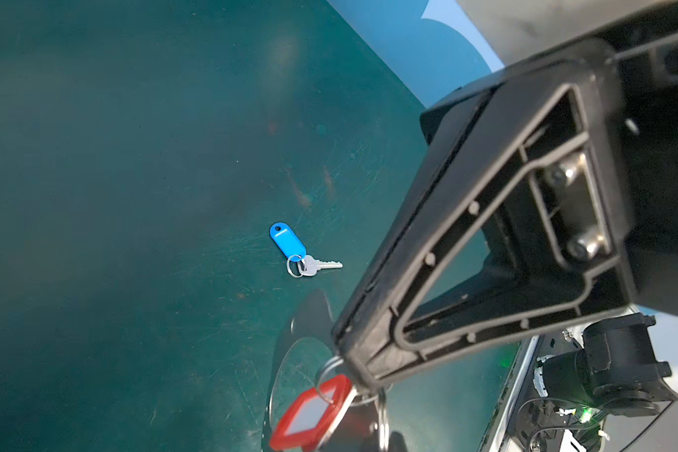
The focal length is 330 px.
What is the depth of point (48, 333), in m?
0.241
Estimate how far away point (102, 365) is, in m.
0.247
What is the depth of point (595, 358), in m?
0.331
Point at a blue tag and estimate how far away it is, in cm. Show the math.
Location: (283, 235)
Edge pixels: (273, 224), (301, 258)
Size in pixels = √((301 - 273)² + (258 - 224)²) = 44 px
Actual size ≈ 4.8 cm
Distance = focal length × actual size / size in pixels = 330 × 4.8 / 44 = 36.0 cm
